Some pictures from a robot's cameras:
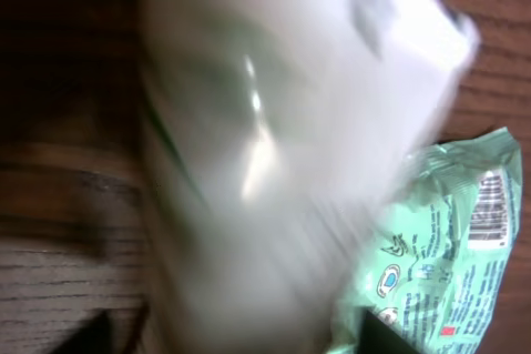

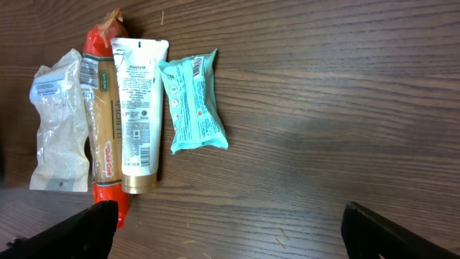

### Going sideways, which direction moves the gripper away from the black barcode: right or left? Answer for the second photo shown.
right

